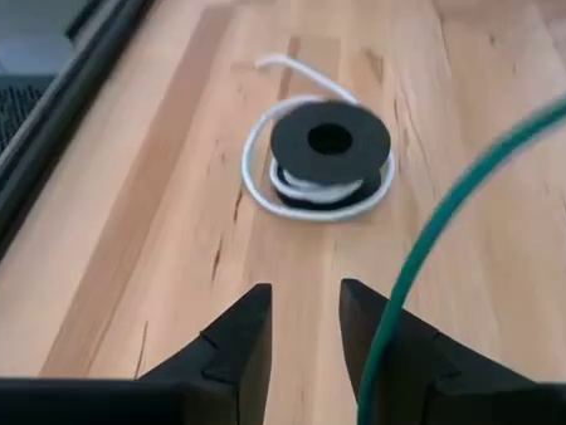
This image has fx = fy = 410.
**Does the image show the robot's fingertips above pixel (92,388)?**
Yes

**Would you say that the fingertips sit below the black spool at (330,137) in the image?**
Yes

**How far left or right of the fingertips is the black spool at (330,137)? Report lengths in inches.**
Right: 0.9 in

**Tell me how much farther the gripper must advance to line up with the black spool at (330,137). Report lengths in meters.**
~0.149 m

